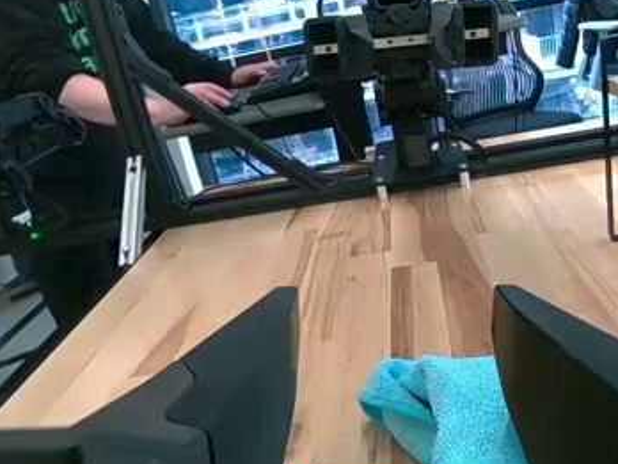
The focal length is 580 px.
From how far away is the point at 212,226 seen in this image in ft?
2.618

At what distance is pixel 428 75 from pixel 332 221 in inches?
8.41

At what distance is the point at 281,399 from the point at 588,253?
0.484 m

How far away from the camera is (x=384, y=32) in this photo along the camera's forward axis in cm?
56.8

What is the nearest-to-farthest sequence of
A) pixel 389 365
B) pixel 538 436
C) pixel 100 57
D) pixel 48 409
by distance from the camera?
1. pixel 538 436
2. pixel 389 365
3. pixel 48 409
4. pixel 100 57

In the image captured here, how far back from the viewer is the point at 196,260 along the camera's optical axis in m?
0.691

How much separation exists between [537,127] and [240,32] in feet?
6.136

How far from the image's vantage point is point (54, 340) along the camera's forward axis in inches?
22.79

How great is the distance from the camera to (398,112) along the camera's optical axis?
0.727m

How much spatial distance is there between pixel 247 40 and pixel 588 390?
3.656 meters

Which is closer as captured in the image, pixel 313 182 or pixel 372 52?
pixel 372 52

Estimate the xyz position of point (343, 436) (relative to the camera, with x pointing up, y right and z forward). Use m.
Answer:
(-0.126, 0.022, 0.360)

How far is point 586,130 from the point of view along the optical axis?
780 mm

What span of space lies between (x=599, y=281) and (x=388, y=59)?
0.959 ft

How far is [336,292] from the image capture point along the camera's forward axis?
0.540 meters

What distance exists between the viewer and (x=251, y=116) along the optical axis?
1227 millimetres

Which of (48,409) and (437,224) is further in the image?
(437,224)

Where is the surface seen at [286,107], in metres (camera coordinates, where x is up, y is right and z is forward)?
(0.268, -0.045, 1.237)

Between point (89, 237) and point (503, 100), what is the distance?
2.433 metres

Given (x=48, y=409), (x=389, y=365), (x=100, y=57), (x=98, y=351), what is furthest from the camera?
(x=100, y=57)

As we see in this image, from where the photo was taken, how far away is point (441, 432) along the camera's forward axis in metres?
0.258

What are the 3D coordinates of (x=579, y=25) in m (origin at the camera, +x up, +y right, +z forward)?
(1.208, 1.588, 3.220)

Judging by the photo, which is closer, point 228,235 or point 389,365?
point 389,365
